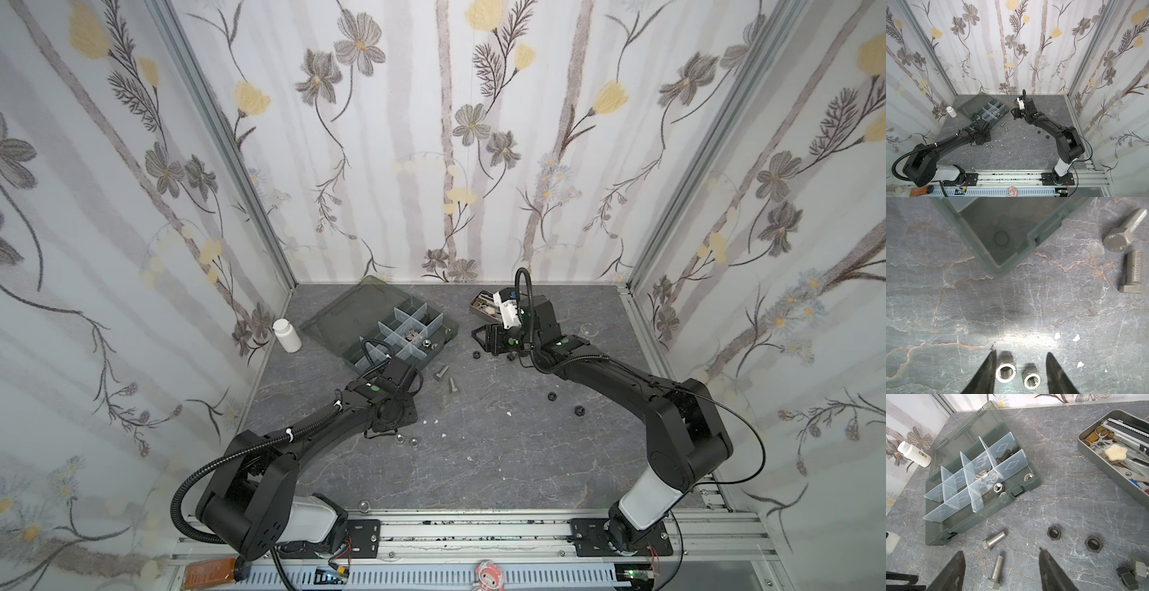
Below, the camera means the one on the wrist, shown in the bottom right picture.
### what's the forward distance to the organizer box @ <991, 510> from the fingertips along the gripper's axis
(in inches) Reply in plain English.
The fingertips would come level with the organizer box @ <991, 510> after a forward move of 6.7 inches.

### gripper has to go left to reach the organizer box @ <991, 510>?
yes

